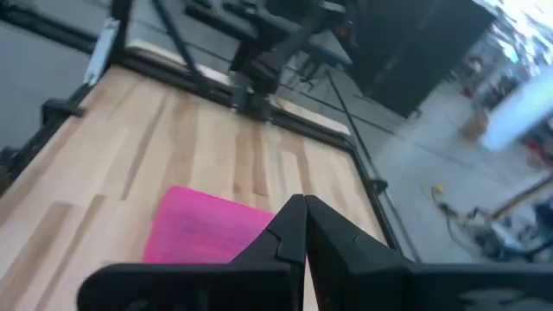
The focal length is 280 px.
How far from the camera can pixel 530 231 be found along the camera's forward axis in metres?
2.99

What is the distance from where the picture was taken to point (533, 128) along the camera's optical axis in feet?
15.40

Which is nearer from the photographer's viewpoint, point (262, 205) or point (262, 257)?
point (262, 257)

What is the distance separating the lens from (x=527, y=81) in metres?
4.43

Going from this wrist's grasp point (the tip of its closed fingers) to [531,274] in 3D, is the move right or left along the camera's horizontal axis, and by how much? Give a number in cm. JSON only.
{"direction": "right", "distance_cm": 2.2}

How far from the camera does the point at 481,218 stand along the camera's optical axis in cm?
328.3

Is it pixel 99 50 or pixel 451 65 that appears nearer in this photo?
pixel 99 50

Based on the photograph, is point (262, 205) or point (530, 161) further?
point (530, 161)

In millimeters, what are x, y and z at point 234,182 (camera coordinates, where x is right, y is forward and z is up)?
(-90, 590, -54)

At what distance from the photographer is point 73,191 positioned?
0.41 meters

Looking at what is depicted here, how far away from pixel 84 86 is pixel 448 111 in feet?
17.92

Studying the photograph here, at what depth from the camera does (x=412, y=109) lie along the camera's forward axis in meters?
4.81

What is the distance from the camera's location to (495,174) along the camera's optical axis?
4.60 meters

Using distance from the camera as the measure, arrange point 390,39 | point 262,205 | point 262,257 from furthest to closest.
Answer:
1. point 390,39
2. point 262,205
3. point 262,257

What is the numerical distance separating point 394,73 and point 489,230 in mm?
2540

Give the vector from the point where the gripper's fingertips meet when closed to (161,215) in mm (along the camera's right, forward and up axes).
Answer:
(-175, 287, -64)

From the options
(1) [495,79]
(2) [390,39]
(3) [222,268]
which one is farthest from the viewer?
(1) [495,79]

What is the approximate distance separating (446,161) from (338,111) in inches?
77.14

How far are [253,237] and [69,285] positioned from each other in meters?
0.24

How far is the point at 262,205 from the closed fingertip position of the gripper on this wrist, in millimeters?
483

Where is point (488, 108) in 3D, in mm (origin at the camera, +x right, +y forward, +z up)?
(3624, 4790, 834)

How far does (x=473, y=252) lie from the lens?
285.9 centimetres

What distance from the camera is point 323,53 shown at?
4.398 feet

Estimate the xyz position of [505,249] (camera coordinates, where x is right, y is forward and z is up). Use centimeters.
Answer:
(238.3, 291.0, -96.4)

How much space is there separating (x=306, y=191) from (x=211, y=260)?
0.35 meters

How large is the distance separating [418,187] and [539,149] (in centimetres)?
309.1

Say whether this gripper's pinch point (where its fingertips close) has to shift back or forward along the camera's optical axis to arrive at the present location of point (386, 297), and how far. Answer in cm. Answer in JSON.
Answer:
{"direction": "back", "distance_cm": 6.6}
